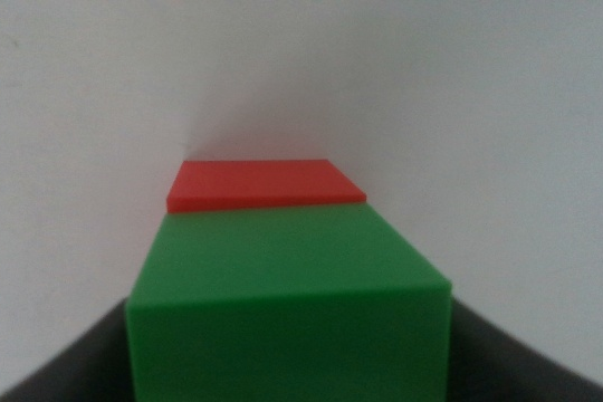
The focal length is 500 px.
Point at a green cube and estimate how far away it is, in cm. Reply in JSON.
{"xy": [287, 305], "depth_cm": 8.1}
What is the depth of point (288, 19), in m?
0.151
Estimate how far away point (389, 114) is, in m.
0.160
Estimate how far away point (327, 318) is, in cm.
8.3
